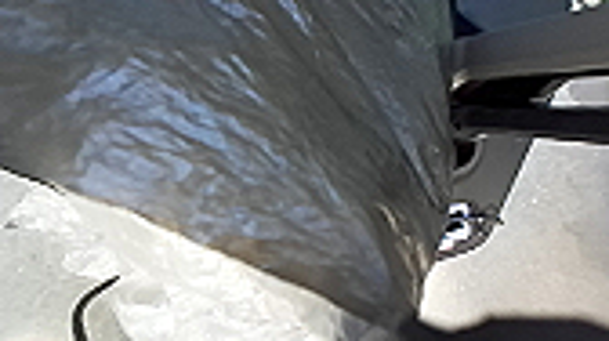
camera depth of point (x=491, y=88): 26.2 centimetres
point (x=552, y=197) range from camera: 111.1 centimetres
Euclidean point (x=476, y=38)–point (x=491, y=183): 33.5 centimetres
depth of point (x=483, y=292): 108.6 centimetres
